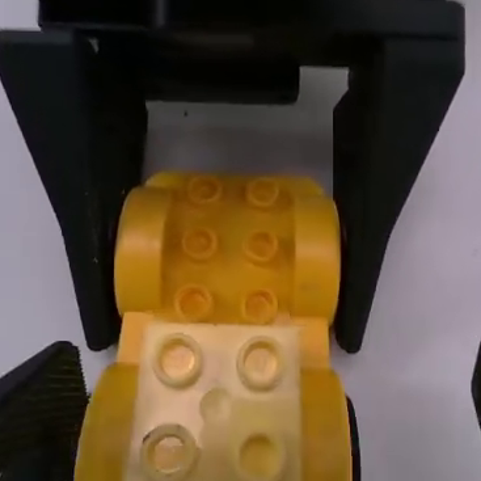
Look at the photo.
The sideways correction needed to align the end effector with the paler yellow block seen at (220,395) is 0.4 inches to the left.
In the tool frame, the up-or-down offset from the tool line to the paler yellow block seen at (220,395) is 0.2 inches down.
